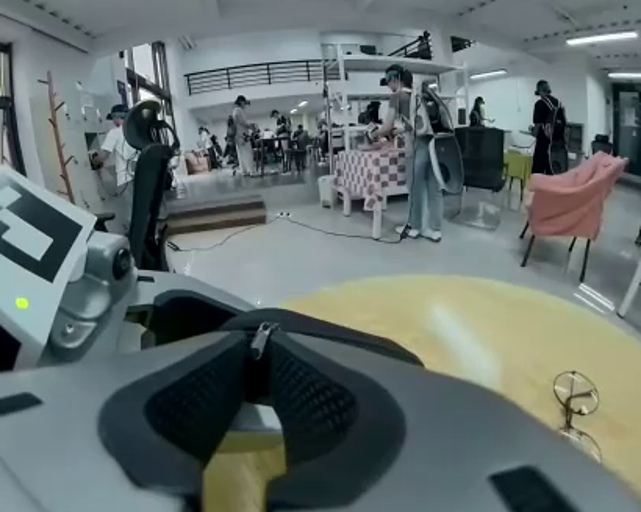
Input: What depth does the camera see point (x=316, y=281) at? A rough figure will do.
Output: 171 centimetres.
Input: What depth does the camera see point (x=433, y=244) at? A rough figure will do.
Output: 210 centimetres.
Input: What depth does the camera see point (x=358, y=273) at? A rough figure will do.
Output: 177 centimetres.
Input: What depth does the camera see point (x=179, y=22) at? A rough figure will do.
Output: 175 centimetres.
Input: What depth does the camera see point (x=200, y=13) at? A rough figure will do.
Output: 176 centimetres.
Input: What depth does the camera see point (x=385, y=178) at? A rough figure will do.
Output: 193 centimetres.
